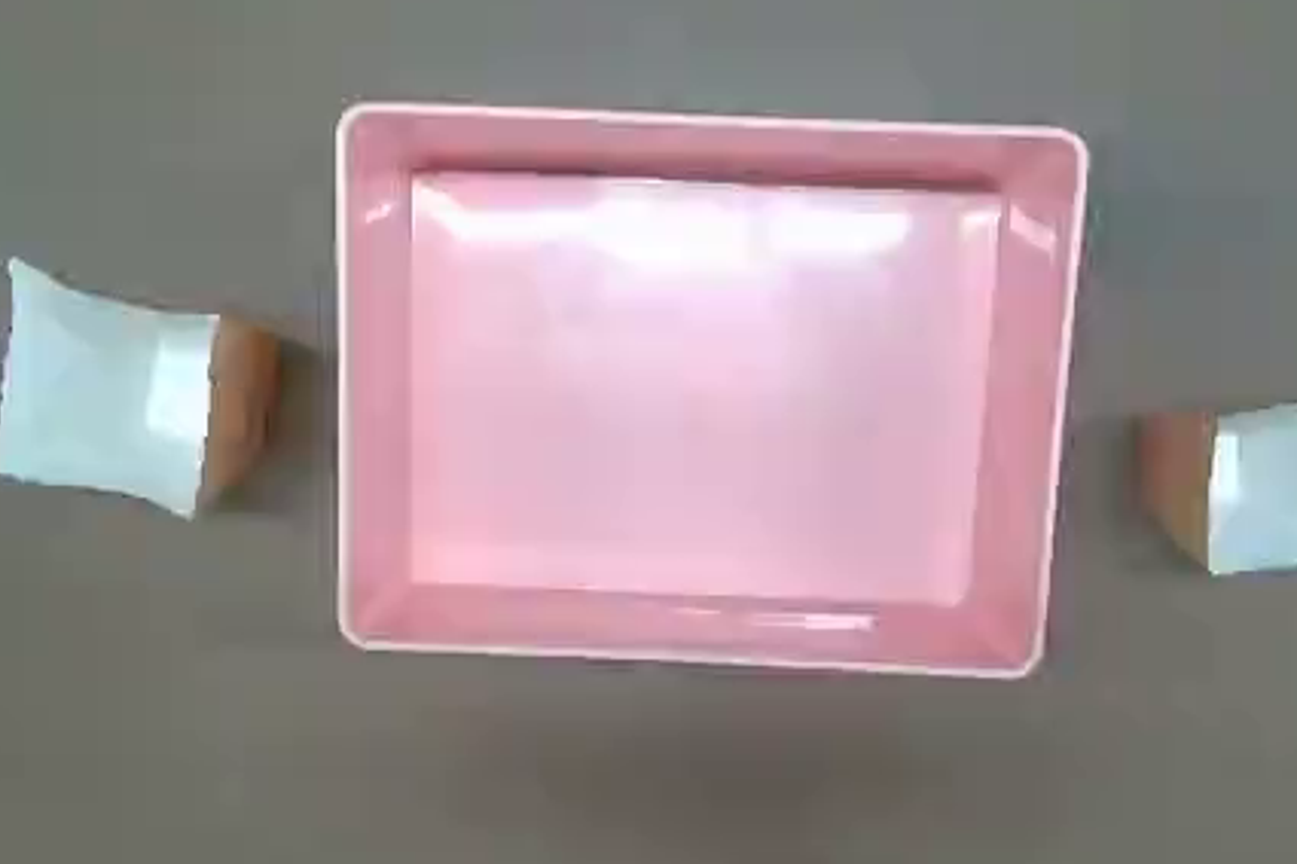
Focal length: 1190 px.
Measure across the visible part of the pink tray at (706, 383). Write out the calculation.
Actual span ≈ 32.3 cm
Opposite edges: (343, 376), (1059, 404)
Span in the image = √((1059 − 343)² + (404 − 376)²) = 717 px
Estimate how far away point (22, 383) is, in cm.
49.5
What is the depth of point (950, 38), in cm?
58.3
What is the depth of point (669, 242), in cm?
60.5
